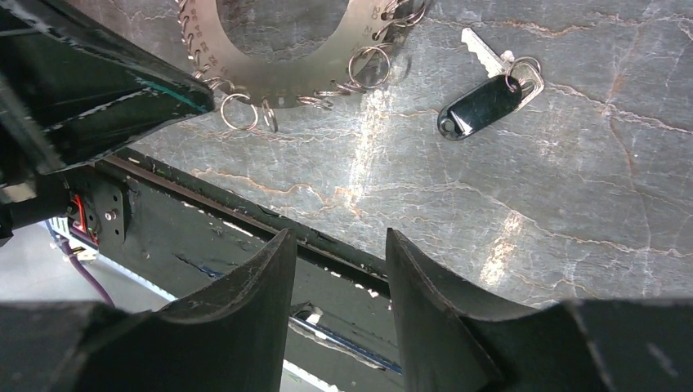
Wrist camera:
Would the small dark key at (489,102) make it through a 0.9 cm-wide passage? Format: JSON -> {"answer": false}
